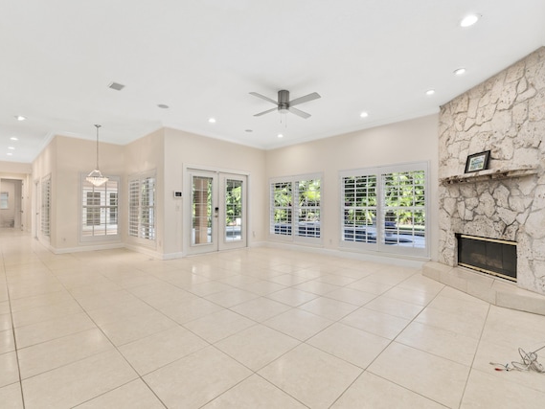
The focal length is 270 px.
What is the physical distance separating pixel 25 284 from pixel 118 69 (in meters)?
3.40

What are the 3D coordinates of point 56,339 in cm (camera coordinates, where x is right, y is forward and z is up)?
(-189, 244, -118)

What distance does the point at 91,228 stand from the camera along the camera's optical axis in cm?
722

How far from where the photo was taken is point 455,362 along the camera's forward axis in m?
2.01

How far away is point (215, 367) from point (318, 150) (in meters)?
5.65

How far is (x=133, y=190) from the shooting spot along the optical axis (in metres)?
7.28

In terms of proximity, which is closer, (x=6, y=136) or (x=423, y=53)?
(x=423, y=53)

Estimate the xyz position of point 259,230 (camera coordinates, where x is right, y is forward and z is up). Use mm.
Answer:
(-379, 7920, -755)

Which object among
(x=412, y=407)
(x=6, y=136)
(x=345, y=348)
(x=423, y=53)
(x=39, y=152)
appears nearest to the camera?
(x=412, y=407)

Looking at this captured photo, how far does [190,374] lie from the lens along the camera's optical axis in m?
1.90

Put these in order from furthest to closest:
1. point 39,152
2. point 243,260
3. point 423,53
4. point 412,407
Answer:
1. point 39,152
2. point 243,260
3. point 423,53
4. point 412,407

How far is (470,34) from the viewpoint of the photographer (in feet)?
9.24

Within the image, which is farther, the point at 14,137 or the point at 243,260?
the point at 14,137

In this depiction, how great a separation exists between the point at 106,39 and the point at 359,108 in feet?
13.0

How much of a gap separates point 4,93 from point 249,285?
4.87m

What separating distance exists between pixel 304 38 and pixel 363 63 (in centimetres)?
97

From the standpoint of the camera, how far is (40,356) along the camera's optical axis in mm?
2165

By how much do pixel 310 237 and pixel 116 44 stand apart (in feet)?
17.5

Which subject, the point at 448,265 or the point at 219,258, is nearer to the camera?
the point at 448,265

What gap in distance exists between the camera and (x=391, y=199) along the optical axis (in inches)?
213

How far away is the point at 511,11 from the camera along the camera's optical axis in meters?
2.47

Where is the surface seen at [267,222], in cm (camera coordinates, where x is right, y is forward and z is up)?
(-13, 798, -54)

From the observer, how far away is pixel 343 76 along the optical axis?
3.77 meters
